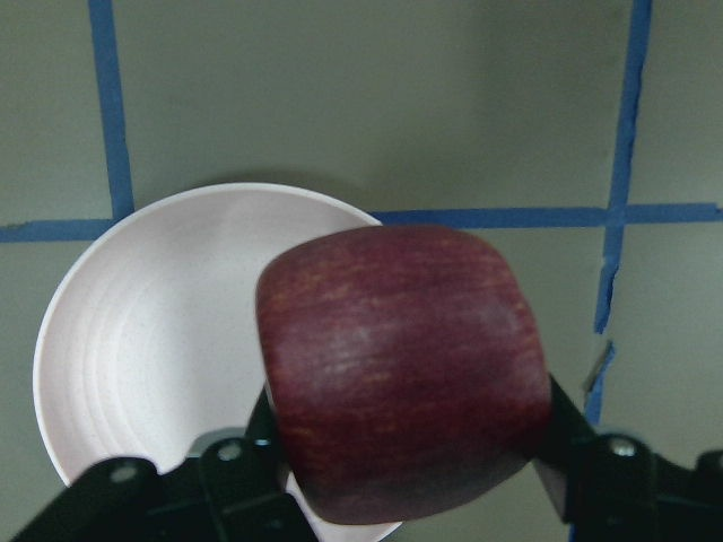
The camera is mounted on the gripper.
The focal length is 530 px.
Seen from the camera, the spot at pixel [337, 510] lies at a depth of 0.123 meters.
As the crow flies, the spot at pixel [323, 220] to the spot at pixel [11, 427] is 0.191 meters.
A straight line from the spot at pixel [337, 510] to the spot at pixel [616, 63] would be 0.233 meters long.
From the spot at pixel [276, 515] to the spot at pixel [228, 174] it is 0.189 meters.
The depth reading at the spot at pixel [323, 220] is 0.236 meters.
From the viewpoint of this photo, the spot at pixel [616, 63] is 0.248 meters away.
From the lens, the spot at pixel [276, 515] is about 0.081 meters away.
